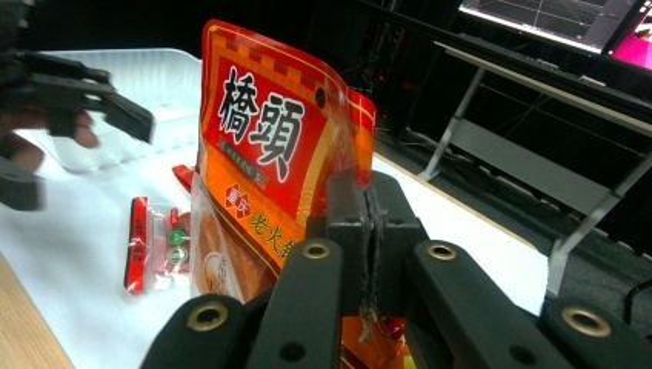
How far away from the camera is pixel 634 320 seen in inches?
55.46

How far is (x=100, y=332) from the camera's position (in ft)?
0.85

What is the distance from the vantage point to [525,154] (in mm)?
1646

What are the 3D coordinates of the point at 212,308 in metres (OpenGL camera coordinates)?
(-0.019, -0.021, -0.057)

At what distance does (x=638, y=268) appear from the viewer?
69.15 inches

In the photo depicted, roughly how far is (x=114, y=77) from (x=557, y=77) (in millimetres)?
1139

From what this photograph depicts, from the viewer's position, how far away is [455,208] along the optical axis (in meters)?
0.55

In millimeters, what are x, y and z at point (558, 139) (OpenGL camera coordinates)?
(1167, 224, -1658)

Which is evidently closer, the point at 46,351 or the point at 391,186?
the point at 391,186

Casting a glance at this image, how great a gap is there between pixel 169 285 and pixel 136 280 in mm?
30

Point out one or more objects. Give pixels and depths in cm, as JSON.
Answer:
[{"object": "bag", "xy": [265, 131], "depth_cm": 13.2}]

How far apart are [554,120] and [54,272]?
1.97m

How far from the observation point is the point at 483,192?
1979 millimetres

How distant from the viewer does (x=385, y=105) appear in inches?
89.92

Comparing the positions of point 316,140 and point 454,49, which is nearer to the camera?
point 316,140

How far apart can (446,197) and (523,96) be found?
4.707ft

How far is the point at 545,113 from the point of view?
1.64 m

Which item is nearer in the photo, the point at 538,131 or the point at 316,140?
the point at 316,140
